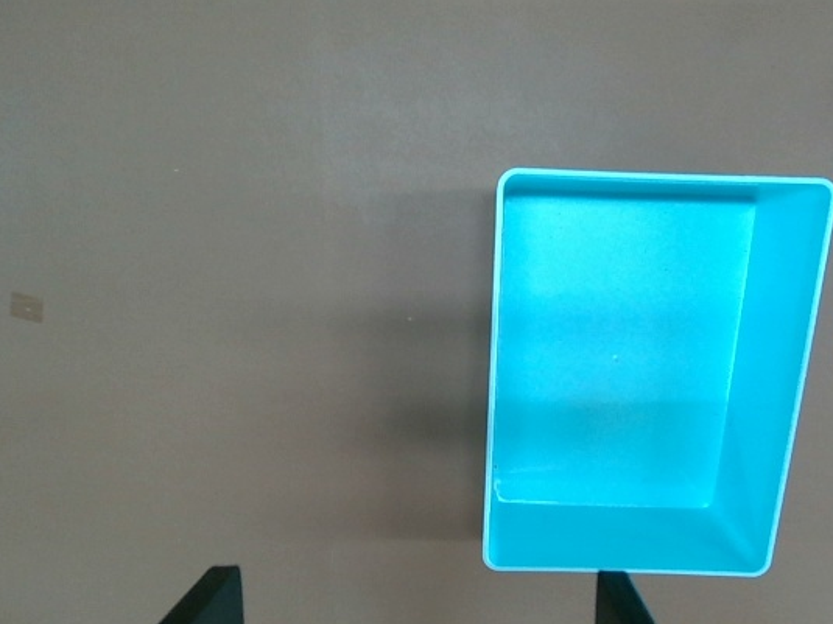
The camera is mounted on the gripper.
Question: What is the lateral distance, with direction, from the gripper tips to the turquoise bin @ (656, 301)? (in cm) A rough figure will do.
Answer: right by 19

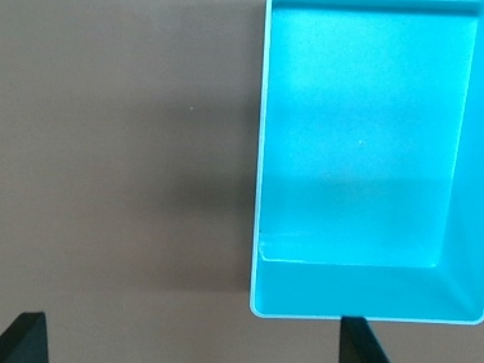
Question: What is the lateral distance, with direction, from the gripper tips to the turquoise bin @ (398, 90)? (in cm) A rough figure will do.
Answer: right by 20

